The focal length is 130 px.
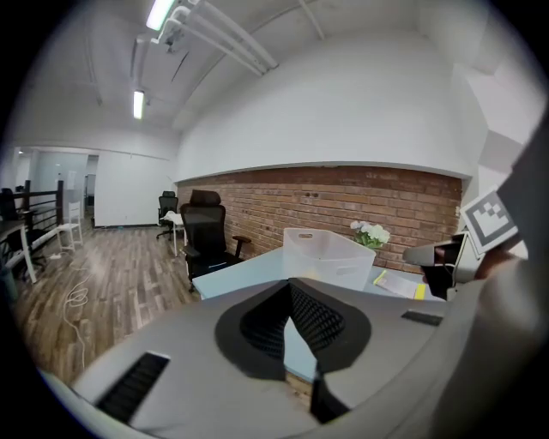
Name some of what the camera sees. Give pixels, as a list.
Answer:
- basket (330, 256)

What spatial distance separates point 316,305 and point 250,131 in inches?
61.97

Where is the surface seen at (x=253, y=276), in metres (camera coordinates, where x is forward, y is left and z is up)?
(0.581, 0.140, -0.291)

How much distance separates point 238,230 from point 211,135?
1692 millimetres

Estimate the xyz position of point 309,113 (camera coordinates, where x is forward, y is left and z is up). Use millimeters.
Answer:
(859, -212, 822)

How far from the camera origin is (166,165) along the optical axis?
9.735 ft

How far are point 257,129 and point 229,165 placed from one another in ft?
1.80

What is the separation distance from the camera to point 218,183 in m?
1.82

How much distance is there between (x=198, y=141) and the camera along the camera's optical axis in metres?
2.13

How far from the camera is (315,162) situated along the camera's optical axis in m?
0.86

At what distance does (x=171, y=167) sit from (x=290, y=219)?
4261mm

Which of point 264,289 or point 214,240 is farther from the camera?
point 214,240

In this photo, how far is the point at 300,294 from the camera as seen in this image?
86 mm

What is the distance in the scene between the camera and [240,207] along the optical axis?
4.934 feet

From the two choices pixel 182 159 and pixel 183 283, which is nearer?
pixel 183 283

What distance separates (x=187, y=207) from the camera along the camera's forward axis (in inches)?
43.85

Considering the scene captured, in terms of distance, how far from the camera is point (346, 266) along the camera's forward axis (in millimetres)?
318

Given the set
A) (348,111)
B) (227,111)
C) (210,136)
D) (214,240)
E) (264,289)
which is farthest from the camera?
(210,136)
